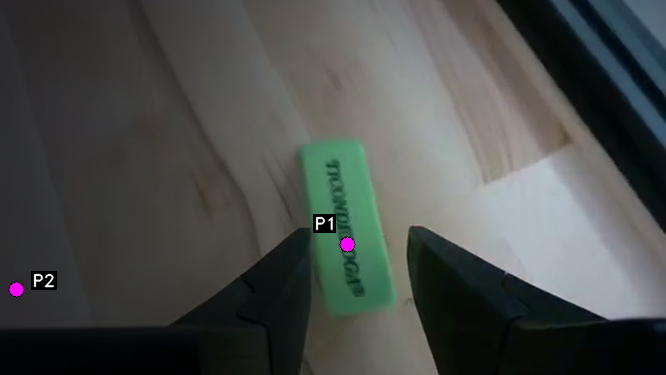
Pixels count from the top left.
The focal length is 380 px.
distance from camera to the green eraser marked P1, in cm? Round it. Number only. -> 12
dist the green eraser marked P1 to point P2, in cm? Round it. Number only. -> 11
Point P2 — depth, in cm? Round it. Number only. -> 12
